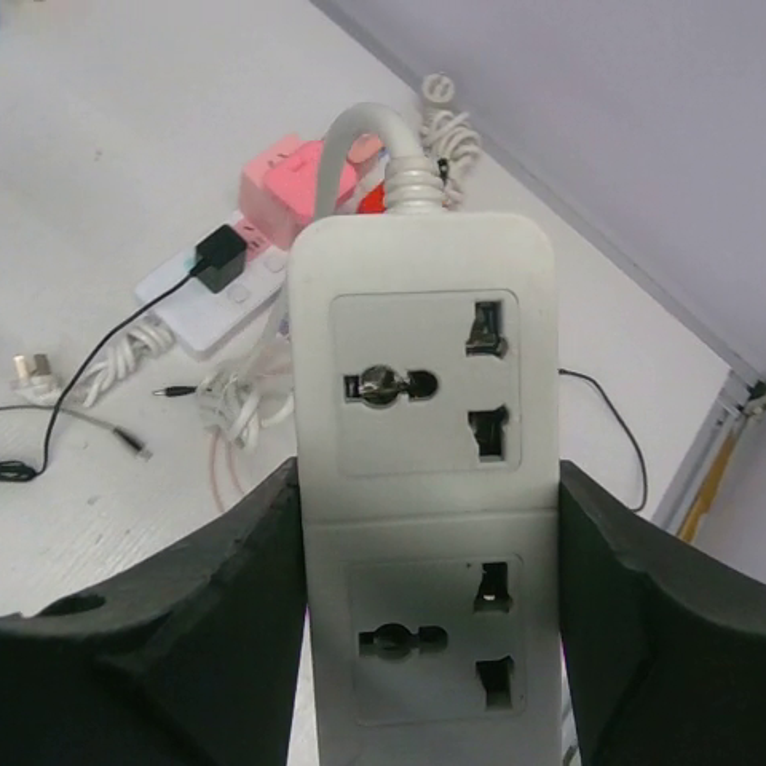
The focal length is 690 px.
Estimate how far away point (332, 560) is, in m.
0.12
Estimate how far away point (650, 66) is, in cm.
57.2
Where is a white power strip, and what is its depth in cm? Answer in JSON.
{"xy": [425, 347], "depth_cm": 12.1}
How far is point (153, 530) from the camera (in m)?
0.53
